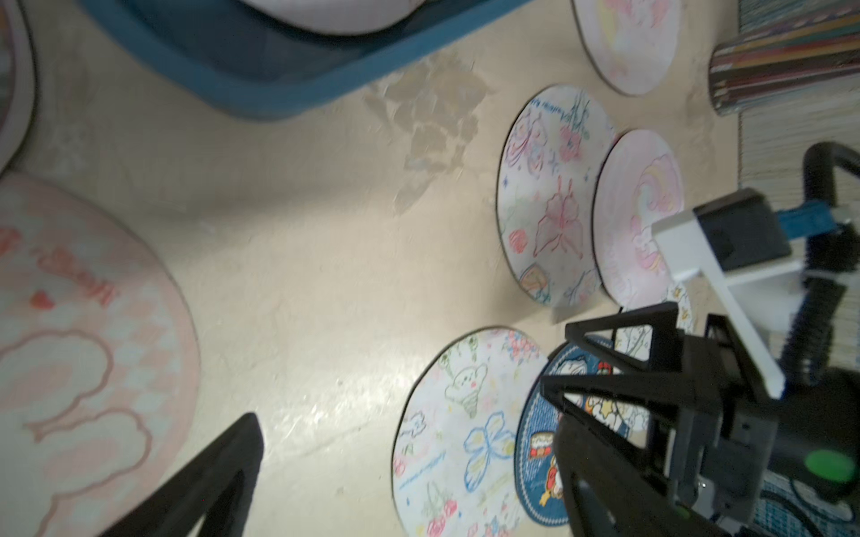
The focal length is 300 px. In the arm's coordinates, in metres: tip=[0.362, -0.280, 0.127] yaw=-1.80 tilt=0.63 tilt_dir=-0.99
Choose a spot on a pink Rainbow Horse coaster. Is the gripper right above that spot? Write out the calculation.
Pink Rainbow Horse coaster: pixel (100, 359)
Going straight down, the gripper lands at: (345, 343)
Gap right in the picture ≈ -0.112 m
Gap up in the picture ≈ 0.009 m (measured parallel to the ground, though from here the point appears below the landing spot)
Picture right, in the arm's axes = (cos(yaw), sin(yaw)) = (cos(-1.80), sin(-1.80)) = (-0.227, -0.974)
Picture up, in the arm's axes = (-sin(yaw), cos(yaw)) = (0.974, -0.227)
Move = gap right * picture right + gap up * picture up = -0.112 * (-0.227, -0.974) + 0.009 * (0.974, -0.227) = (0.034, 0.107) m
Goal = tip + move = (0.362, -0.280) + (0.034, 0.107) = (0.396, -0.173) m
Length of the move = sqrt(0.034^2 + 0.107^2) = 0.112 m
Lined up (within 0.02 m)? 0.112 >= 0.02, so no
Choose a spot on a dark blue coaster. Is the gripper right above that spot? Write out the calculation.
Dark blue coaster: pixel (535, 470)
Going straight down, the gripper lands at: (345, 343)
Gap right in the picture ≈ 0.173 m
Gap up in the picture ≈ -0.133 m
Picture right, in the arm's axes = (cos(yaw), sin(yaw)) = (cos(-1.80), sin(-1.80)) = (-0.227, -0.974)
Picture up, in the arm's axes = (-sin(yaw), cos(yaw)) = (0.974, -0.227)
Move = gap right * picture right + gap up * picture up = 0.173 * (-0.227, -0.974) + (-0.133) * (0.974, -0.227) = (-0.169, -0.138) m
Goal = tip + move = (0.362, -0.280) + (-0.169, -0.138) = (0.193, -0.418) m
Length of the move = sqrt((-0.169)^2 + (-0.138)^2) = 0.218 m
Lined up (within 0.02 m)? 0.218 >= 0.02, so no
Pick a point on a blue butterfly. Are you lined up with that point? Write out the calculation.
Blue butterfly: pixel (488, 442)
Going straight down, the gripper lands at: (345, 343)
Gap right in the picture ≈ 0.117 m
Gap up in the picture ≈ -0.094 m
Picture right, in the arm's axes = (cos(yaw), sin(yaw)) = (cos(-1.80), sin(-1.80)) = (-0.227, -0.974)
Picture up, in the arm's axes = (-sin(yaw), cos(yaw)) = (0.974, -0.227)
Move = gap right * picture right + gap up * picture up = 0.117 * (-0.227, -0.974) + (-0.094) * (0.974, -0.227) = (-0.118, -0.093) m
Goal = tip + move = (0.362, -0.280) + (-0.118, -0.093) = (0.244, -0.373) m
Length of the move = sqrt((-0.118)^2 + (-0.093)^2) = 0.150 m
Lined up (within 0.02 m)? 0.150 >= 0.02, so no
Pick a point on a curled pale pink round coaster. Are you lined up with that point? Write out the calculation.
Curled pale pink round coaster: pixel (628, 30)
Going straight down, the gripper lands at: (345, 343)
Gap right in the picture ≈ 0.270 m
Gap up in the picture ≈ 0.254 m
Picture right, in the arm's axes = (cos(yaw), sin(yaw)) = (cos(-1.80), sin(-1.80)) = (-0.227, -0.974)
Picture up, in the arm's axes = (-sin(yaw), cos(yaw)) = (0.974, -0.227)
Move = gap right * picture right + gap up * picture up = 0.270 * (-0.227, -0.974) + 0.254 * (0.974, -0.227) = (0.186, -0.321) m
Goal = tip + move = (0.362, -0.280) + (0.186, -0.321) = (0.548, -0.601) m
Length of the move = sqrt(0.186^2 + (-0.321)^2) = 0.371 m
Lined up (within 0.02 m)? 0.371 >= 0.02, so no
